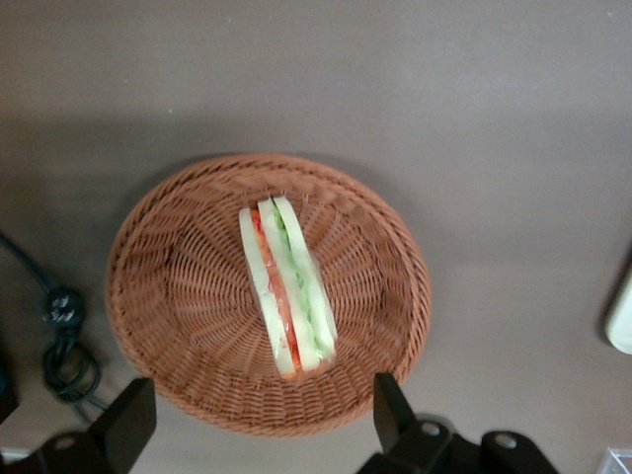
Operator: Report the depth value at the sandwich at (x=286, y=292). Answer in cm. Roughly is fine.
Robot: 29 cm
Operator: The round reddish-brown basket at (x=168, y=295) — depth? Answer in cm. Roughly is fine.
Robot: 39 cm
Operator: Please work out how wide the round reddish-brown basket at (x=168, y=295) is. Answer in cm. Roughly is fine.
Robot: 29 cm
